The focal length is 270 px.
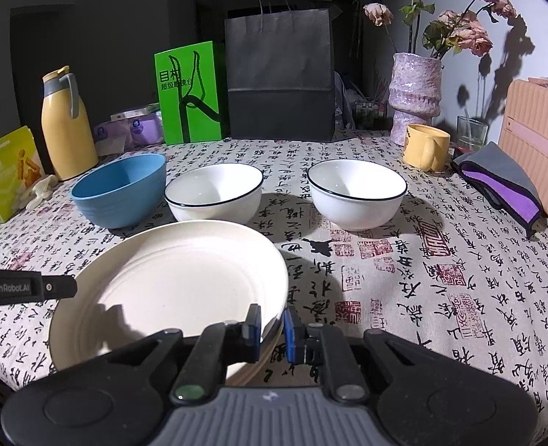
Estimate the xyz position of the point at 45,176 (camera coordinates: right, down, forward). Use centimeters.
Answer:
(-65.7, -15.4, 57.9)

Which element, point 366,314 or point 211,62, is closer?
point 366,314

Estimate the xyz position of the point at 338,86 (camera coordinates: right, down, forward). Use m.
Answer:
(0.311, -0.676, 1.200)

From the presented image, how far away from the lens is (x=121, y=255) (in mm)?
224

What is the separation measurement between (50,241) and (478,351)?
0.573 m

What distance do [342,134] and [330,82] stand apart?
0.181 meters

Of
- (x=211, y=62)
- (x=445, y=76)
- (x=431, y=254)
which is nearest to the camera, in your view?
(x=431, y=254)

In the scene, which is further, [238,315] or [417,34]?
[417,34]

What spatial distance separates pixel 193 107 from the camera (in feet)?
2.179

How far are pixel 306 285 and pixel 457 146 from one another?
0.575 meters

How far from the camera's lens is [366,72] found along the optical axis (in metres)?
2.556

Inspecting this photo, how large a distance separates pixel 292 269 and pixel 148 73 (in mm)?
3112

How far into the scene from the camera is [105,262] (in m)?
0.213

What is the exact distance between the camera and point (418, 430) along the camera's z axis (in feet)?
0.119

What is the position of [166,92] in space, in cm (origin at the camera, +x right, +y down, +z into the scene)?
(-29.0, -36.2, 64.8)

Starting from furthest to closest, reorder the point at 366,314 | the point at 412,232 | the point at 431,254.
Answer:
the point at 412,232 → the point at 431,254 → the point at 366,314

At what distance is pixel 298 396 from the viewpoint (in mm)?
52

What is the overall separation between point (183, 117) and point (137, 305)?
617 millimetres

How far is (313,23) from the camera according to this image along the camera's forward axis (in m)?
0.492

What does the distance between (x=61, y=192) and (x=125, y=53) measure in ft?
9.135

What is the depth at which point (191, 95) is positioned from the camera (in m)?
0.648

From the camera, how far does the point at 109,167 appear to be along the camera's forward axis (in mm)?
391

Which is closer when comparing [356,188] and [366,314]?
[366,314]
